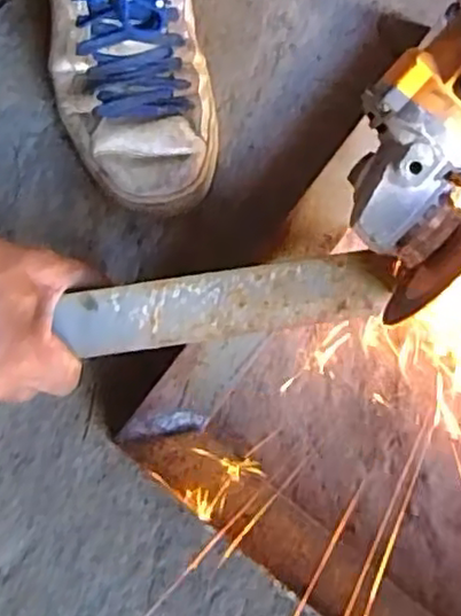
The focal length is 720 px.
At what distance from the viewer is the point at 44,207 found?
0.500 m

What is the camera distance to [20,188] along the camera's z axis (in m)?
0.498

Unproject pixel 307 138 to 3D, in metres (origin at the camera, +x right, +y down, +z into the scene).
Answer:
(0.058, -0.127, 0.527)

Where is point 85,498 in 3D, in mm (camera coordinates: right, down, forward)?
(-87, 110, 462)

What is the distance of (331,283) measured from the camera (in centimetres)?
41.8

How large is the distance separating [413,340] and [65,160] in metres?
0.269

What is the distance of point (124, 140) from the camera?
18.45 inches

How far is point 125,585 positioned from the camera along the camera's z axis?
454mm

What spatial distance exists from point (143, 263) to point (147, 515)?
156mm

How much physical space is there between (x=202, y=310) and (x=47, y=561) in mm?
173

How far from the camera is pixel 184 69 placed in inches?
18.42

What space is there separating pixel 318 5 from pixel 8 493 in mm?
414

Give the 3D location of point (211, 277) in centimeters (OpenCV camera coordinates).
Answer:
(-1.1, -2.0, 42.2)

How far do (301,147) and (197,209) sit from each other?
0.092 m

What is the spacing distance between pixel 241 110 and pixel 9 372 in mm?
253

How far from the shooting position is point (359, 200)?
1.197 ft

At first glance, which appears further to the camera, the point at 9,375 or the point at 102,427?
the point at 102,427

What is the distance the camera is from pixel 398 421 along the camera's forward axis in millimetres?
480

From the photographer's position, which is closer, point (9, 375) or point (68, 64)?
point (9, 375)

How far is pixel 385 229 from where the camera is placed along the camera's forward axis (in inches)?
13.84
